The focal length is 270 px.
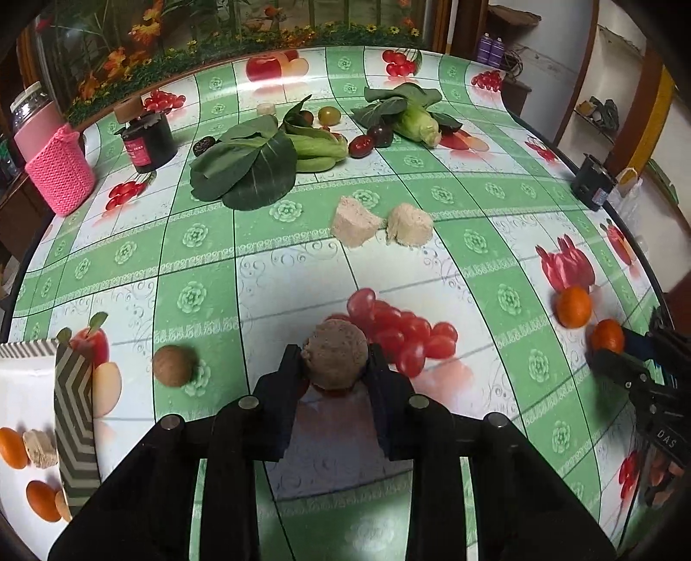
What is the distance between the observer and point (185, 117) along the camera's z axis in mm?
288

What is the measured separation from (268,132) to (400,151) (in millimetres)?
128

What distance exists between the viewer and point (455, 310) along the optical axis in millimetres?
143

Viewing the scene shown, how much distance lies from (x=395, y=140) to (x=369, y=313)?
0.20 meters

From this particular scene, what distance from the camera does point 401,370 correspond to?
0.411 feet

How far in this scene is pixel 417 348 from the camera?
0.13 meters

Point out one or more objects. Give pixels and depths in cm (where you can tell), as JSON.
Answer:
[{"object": "pink knitted holder", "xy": [58, 171]}, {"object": "black jar", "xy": [149, 140], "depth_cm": 20.1}, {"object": "cabbage", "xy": [417, 123], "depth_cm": 22.4}, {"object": "small brown round fruit", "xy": [172, 365], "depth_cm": 10.6}, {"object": "white tray", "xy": [26, 389]}]

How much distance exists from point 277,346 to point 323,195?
0.12m

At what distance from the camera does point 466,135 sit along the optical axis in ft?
0.91

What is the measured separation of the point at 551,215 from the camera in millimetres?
200

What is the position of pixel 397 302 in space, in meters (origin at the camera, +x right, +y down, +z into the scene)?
(0.036, 0.011, 0.145)

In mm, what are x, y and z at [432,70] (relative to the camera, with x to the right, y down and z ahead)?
(168, -356, 318)

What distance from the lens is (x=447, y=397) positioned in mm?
117

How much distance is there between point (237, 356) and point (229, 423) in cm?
6.4

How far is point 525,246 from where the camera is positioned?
0.17 meters

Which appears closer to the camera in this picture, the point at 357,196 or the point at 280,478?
the point at 280,478

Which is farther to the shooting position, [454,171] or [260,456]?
[454,171]

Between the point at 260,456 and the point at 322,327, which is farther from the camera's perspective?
the point at 322,327
